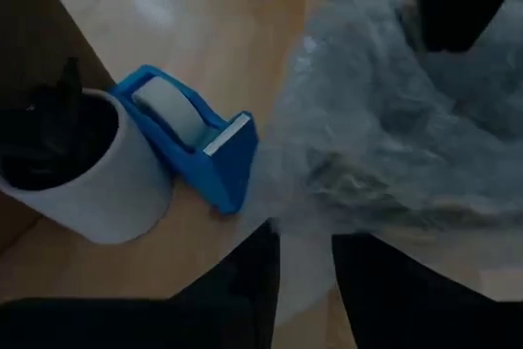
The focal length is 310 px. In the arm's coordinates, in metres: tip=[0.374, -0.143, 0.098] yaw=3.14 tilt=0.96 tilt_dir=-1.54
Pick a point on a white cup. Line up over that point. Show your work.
White cup: at (84, 180)
Where the gripper would land: (299, 300)
Gap right in the image ~ -0.111 m
Gap up in the image ~ 0.045 m
Image right, in the arm's axes = (cos(yaw), sin(yaw)) = (cos(3.14), sin(3.14)) = (-1.000, 0.002)
Image up, in the arm's axes = (-sin(yaw), cos(yaw)) = (-0.002, -1.000)
Move = gap right * image right + gap up * image up = -0.111 * (-1.000, 0.002) + 0.045 * (-0.002, -1.000) = (0.111, -0.045) m
Goal = tip + move = (0.374, -0.143) + (0.111, -0.045) = (0.485, -0.188) m
Distance to move = sqrt(0.111**2 + (-0.045)**2) = 0.120 m
Lined up before the move (within 0.02 m)? 0.120 >= 0.02, so no
